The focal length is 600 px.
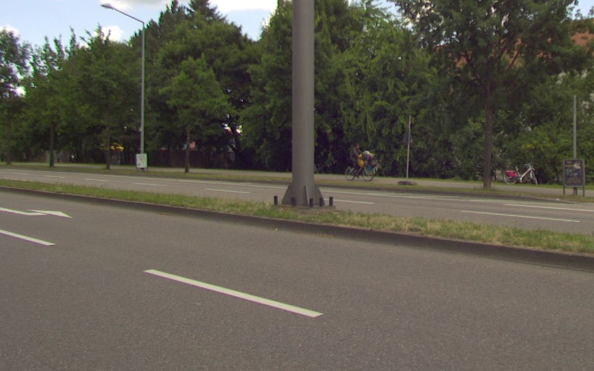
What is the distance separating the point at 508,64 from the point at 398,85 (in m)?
13.3

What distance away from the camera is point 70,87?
140 feet

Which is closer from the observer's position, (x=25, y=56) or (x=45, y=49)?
(x=45, y=49)

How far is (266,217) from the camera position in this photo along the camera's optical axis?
10403mm

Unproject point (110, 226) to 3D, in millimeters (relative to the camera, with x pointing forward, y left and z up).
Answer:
(11360, 3328, -691)

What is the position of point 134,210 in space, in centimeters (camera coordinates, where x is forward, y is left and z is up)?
(1377, 353, -50)

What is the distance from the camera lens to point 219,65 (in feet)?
146

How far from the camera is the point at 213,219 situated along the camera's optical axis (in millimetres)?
11516

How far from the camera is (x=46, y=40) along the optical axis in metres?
49.6

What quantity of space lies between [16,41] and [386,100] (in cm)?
4000

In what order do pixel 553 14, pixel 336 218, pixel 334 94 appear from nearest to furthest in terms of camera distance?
pixel 336 218 → pixel 553 14 → pixel 334 94

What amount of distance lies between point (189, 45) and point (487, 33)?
3220 centimetres

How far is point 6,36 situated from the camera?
57.5 meters

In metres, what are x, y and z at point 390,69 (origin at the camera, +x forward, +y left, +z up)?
(34.15, -5.48, 6.59)

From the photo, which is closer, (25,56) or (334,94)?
(334,94)

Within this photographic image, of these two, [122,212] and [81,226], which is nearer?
[81,226]

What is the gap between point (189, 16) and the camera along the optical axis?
195 feet

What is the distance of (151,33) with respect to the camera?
6355cm

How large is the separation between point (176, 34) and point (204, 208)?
44.8 metres

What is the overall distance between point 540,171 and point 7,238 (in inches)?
949

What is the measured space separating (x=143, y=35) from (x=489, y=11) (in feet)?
163

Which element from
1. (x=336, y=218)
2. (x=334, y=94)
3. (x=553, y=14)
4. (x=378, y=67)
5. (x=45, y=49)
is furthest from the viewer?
(x=45, y=49)

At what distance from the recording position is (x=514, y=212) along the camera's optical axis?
14140mm
